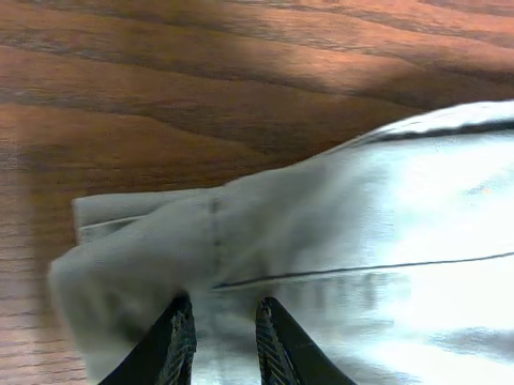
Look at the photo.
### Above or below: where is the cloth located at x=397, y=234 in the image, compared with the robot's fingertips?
In the image, the cloth located at x=397, y=234 is above the robot's fingertips.

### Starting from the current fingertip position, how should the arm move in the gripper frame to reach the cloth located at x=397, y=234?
It needs 0.059 m right, 0.008 m up and 0.029 m forward.

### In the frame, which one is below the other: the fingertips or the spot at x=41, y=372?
The spot at x=41, y=372 appears below the fingertips in the frame.

